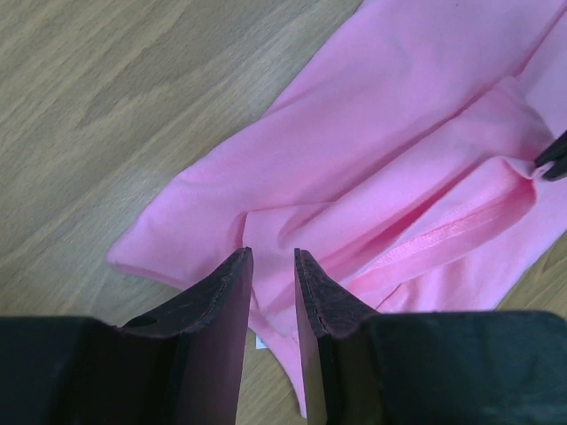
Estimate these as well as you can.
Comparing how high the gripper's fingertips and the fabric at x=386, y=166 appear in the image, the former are lower.
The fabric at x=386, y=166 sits 9.3 centimetres from the gripper's fingertips.
